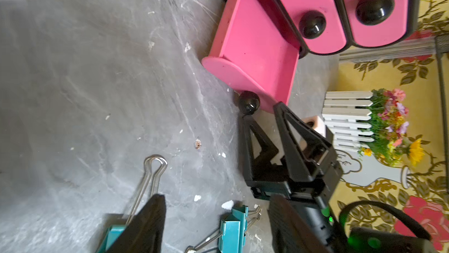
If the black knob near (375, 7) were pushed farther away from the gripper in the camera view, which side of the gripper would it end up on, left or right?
Right
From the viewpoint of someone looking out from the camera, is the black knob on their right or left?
Right
